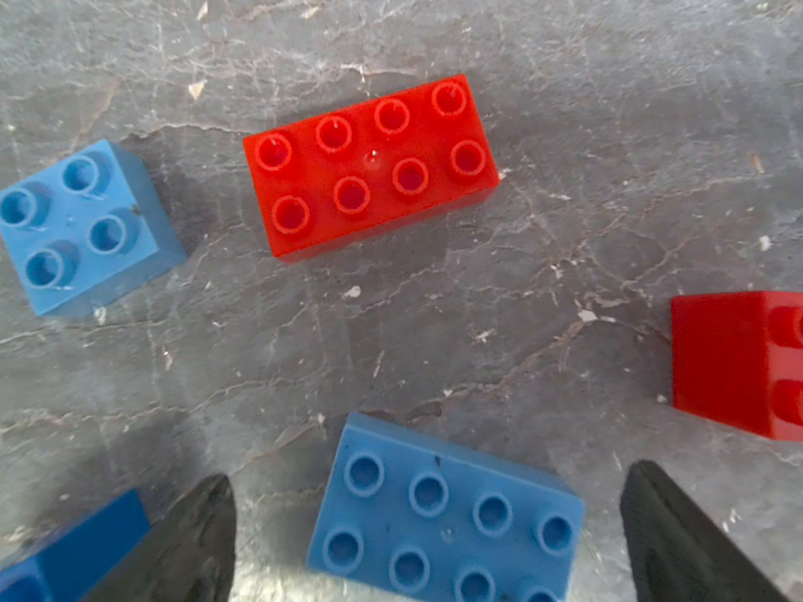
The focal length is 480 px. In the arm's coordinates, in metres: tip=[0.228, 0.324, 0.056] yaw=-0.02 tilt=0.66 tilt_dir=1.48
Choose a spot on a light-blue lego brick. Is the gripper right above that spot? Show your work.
Light-blue lego brick: at (444, 525)
Going straight down, the gripper lands at: (424, 481)
Error right in the image ≈ 0.005 m
Error up in the image ≈ -0.010 m
Image right, in the arm's axes = (cos(yaw), sin(yaw)) = (cos(-0.02), sin(-0.02)) = (1.000, -0.020)
Image up, in the arm's axes = (-sin(yaw), cos(yaw)) = (0.020, 1.000)
Move = error right × image right + error up × image up = 0.005 × (1.000, -0.020) + (-0.010) × (0.020, 1.000) = (0.005, -0.010) m
Goal = tip + move = (0.228, 0.324) + (0.005, -0.010) = (0.233, 0.314) m
Distance to move = √(0.005² + (-0.010)²) = 0.011 m
Lined up (within 0.02 m)? 0.011 < 0.02, so yes
